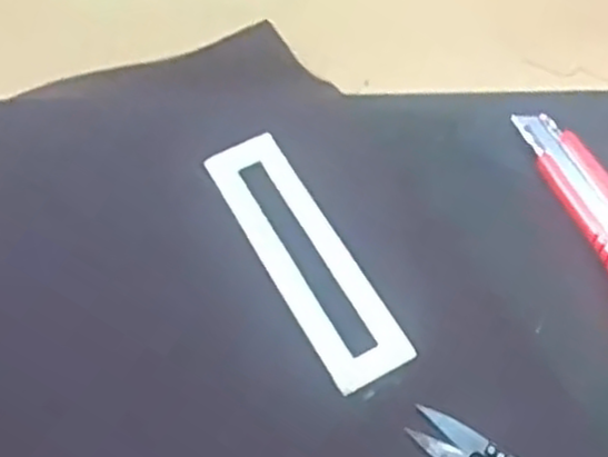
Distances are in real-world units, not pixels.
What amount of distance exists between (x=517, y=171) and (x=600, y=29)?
174 millimetres

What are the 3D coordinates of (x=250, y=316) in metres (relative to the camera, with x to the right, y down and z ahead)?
(-0.027, 0.045, 0.411)

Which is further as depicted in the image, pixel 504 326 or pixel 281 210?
pixel 281 210

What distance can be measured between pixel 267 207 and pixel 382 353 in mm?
104

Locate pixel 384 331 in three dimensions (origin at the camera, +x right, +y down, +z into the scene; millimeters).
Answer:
(39, 51, 395)

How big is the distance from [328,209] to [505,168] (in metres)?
0.10

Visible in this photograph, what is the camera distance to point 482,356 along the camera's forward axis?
39.0 centimetres

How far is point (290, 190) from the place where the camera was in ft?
1.46

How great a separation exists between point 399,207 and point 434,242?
28 mm

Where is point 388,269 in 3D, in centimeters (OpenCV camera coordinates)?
(4.4, 2.1, 41.8)

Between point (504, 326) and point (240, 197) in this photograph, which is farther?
point (240, 197)

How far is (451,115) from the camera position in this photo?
46.2cm

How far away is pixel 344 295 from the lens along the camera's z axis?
406mm

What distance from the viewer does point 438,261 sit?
0.42m

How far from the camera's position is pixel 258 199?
0.44 meters

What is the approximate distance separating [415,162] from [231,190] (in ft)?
0.34

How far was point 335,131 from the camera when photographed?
46.8 cm

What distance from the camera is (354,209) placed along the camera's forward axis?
1.433 feet

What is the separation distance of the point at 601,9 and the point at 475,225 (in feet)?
0.80

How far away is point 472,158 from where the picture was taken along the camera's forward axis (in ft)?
1.45

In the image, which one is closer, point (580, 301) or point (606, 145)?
point (580, 301)
